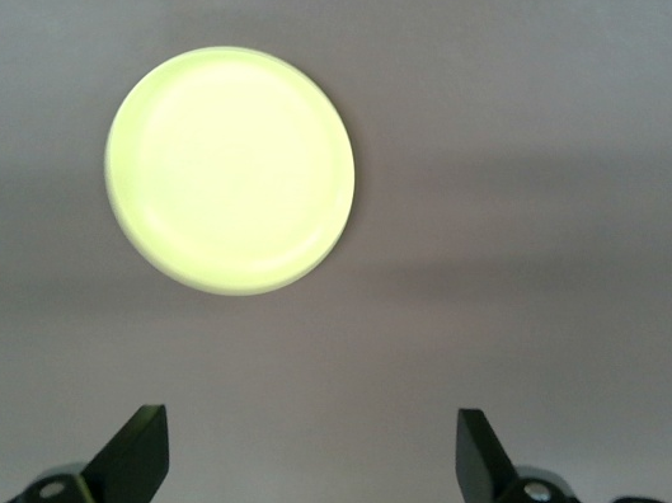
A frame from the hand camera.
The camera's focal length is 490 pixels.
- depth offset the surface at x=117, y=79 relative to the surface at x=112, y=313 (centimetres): -6
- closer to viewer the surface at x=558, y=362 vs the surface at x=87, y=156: surface at x=87, y=156
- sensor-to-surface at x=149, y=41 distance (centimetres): 36
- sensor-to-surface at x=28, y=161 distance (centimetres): 39
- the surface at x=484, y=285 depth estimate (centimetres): 42
